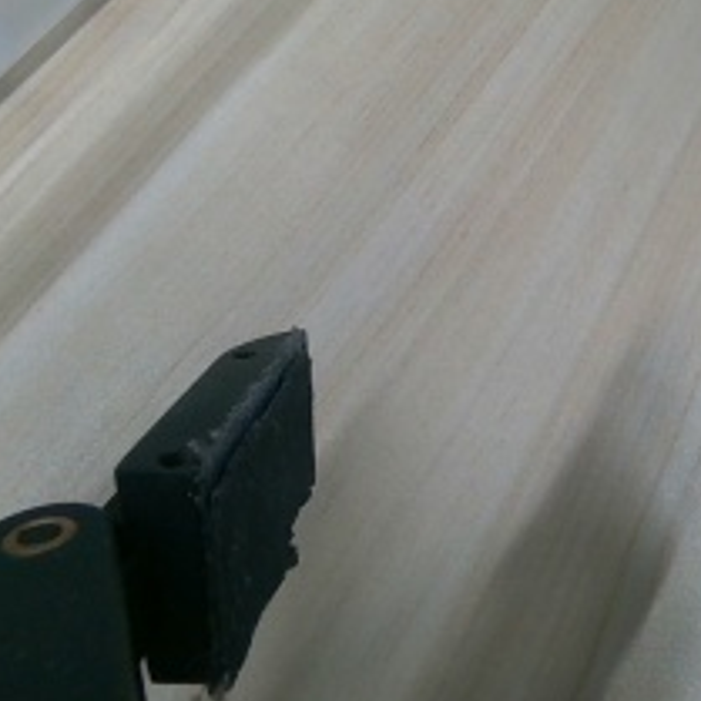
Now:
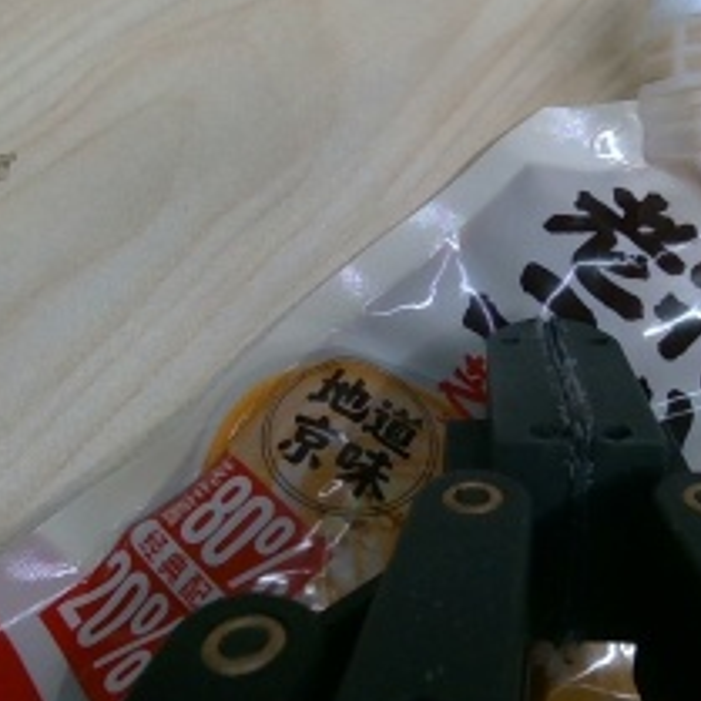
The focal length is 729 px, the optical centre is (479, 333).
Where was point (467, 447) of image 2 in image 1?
on the gripper
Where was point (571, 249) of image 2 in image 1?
out of view
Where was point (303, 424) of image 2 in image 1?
out of view
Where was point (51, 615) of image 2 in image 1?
out of view
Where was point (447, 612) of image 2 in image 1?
on the gripper
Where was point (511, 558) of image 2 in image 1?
on the gripper
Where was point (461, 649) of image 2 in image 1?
on the gripper
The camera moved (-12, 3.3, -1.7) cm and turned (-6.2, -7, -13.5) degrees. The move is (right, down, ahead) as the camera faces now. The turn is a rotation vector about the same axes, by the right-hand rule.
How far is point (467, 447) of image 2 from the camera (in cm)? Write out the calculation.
Match in image 1: it moves with the camera, so can't triangulate
Depth ≈ 8.3 cm
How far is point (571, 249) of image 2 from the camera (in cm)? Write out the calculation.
Match in image 1: out of view, so can't triangulate
Depth ≈ 10.0 cm
